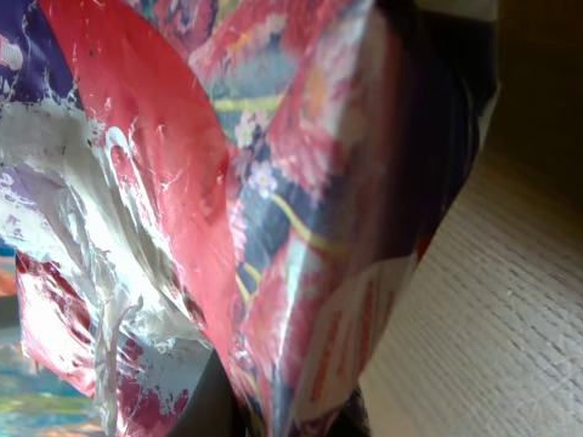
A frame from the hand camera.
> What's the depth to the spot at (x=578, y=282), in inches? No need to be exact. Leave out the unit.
5
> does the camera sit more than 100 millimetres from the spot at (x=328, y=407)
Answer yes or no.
No
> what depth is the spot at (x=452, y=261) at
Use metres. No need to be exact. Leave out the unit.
0.17
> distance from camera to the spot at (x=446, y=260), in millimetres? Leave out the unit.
174
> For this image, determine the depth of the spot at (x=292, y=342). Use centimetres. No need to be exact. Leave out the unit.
6
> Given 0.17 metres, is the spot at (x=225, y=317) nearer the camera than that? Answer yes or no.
Yes
